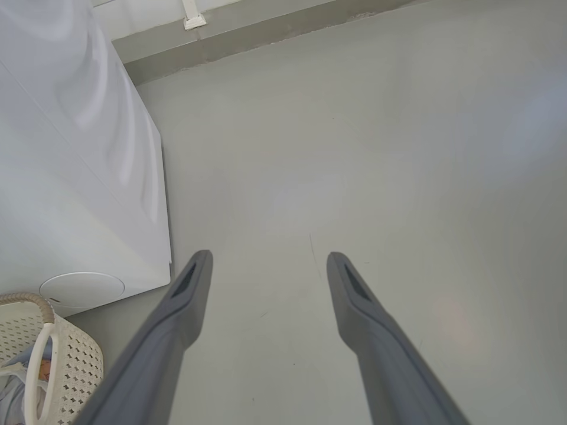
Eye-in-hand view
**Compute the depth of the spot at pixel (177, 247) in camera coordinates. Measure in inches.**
Roughly 19.6 in from the viewpoint.

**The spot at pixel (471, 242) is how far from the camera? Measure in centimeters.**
43.6 cm from the camera.

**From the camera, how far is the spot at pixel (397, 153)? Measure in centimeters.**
Close to 55.5 cm.

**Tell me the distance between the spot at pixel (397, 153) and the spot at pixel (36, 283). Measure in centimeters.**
About 60.6 cm.

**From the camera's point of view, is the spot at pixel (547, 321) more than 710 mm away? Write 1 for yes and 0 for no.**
0

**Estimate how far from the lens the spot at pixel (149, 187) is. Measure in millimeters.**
About 474 mm from the camera.

